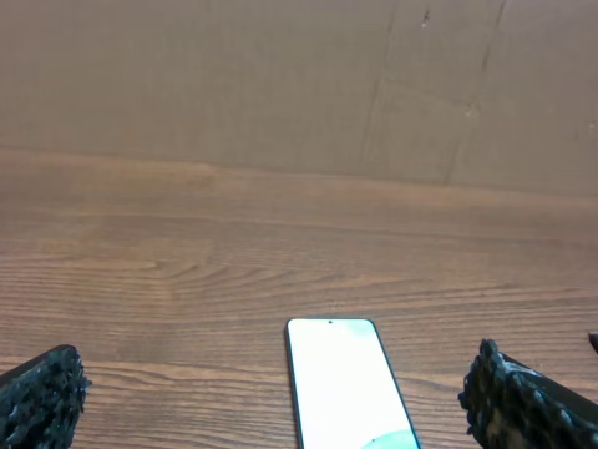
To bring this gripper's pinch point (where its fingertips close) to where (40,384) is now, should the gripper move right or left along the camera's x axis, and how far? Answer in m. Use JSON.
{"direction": "left", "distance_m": 0.046}

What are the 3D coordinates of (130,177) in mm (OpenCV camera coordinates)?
(-232, -64, 546)

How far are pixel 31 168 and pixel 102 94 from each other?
141 mm

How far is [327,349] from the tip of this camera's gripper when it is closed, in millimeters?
229

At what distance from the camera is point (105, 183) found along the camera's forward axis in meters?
0.52

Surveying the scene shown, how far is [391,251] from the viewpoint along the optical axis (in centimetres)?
46.5

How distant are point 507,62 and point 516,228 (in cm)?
23.5

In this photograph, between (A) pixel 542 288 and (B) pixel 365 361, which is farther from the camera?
(A) pixel 542 288

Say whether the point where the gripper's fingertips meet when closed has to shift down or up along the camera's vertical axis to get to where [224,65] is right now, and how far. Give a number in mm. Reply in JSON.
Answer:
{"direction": "up", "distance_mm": 252}

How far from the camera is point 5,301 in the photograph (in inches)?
12.73

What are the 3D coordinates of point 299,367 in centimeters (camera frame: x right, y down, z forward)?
(0.0, 10.4, 29.5)

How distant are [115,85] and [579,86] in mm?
667

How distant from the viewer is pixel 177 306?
34.5cm

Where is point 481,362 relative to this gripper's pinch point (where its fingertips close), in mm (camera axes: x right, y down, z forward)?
(48, -1, 3)

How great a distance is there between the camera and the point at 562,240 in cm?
53.7

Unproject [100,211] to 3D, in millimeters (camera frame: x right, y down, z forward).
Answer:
(-231, -15, 460)

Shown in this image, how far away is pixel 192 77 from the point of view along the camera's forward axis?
1.823 feet

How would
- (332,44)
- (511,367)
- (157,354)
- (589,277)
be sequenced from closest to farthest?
(511,367), (157,354), (589,277), (332,44)

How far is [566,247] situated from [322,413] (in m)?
0.42

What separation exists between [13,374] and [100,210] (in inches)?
16.96

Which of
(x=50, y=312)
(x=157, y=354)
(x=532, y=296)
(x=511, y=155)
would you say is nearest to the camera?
(x=157, y=354)

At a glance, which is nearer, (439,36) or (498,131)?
(439,36)

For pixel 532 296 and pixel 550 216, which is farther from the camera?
pixel 550 216

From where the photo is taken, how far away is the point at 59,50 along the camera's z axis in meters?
0.53

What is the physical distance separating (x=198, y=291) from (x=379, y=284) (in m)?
0.17

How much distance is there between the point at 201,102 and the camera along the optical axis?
573mm

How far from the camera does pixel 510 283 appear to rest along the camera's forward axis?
0.44 meters
